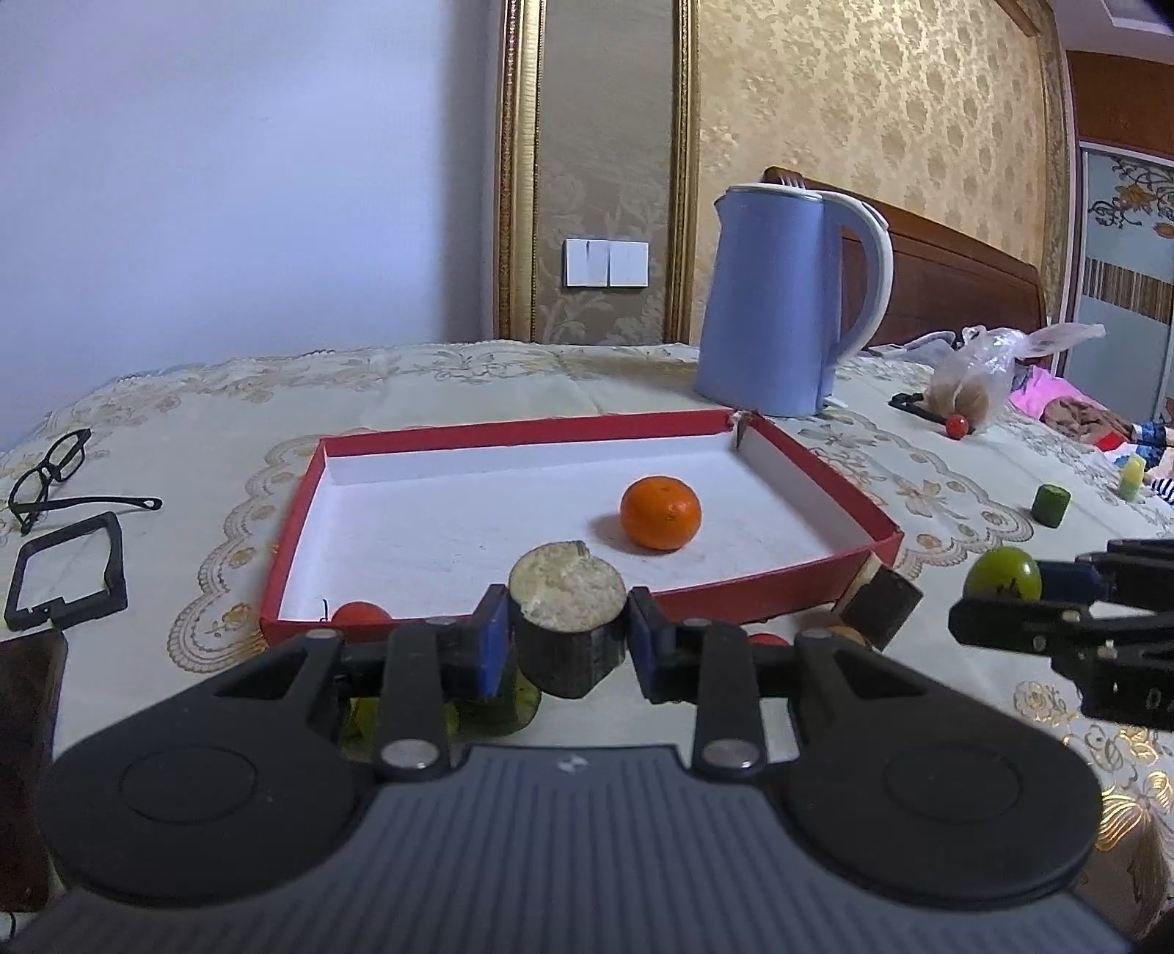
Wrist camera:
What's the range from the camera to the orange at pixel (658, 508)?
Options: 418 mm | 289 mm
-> 289 mm
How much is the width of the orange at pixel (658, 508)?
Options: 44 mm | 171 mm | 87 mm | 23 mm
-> 44 mm
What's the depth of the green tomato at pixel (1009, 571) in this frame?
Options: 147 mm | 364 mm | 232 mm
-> 147 mm
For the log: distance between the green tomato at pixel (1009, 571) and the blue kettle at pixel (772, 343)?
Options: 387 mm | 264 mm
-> 387 mm
